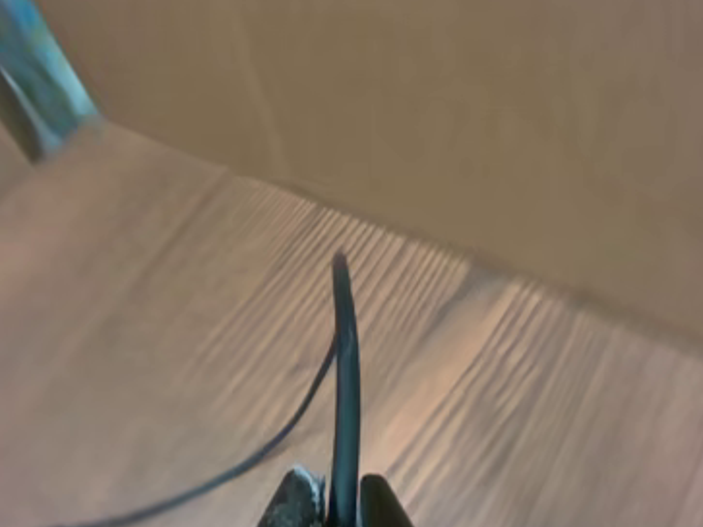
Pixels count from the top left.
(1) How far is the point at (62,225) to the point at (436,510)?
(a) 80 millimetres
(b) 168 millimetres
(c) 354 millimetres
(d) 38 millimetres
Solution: c
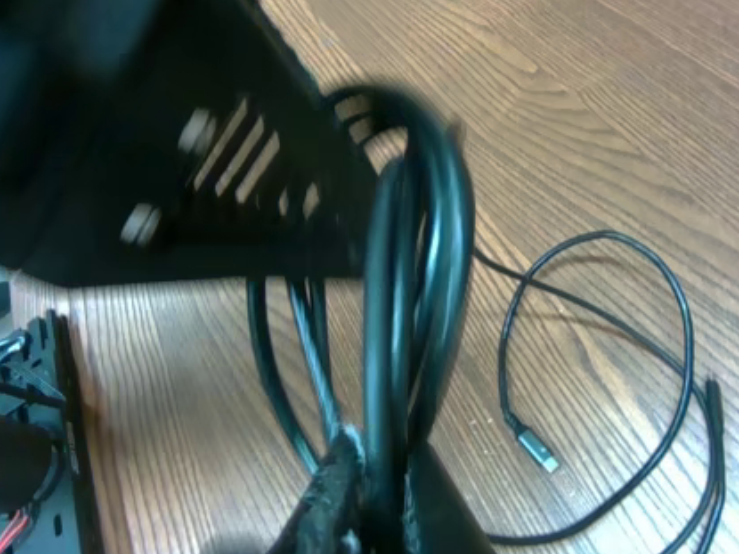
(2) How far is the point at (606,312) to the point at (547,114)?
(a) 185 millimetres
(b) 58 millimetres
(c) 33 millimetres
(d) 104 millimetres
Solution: a
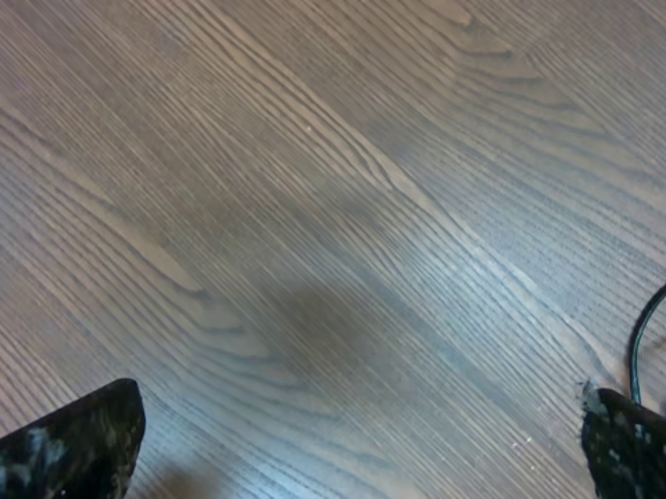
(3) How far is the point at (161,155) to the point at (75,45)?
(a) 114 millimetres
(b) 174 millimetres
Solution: a
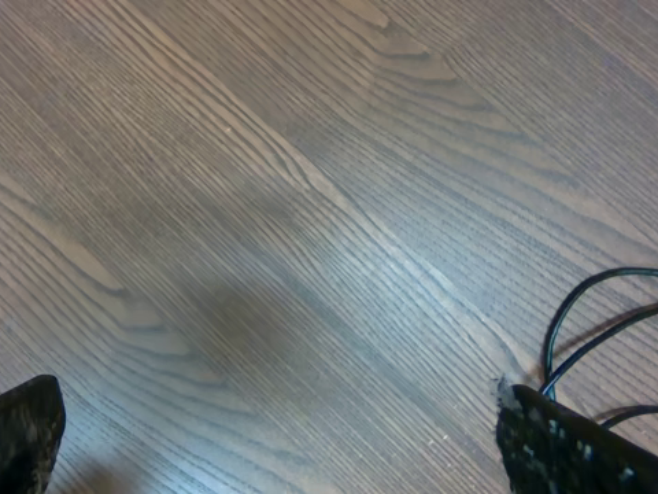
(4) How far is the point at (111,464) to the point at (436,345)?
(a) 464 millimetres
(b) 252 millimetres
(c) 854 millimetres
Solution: b
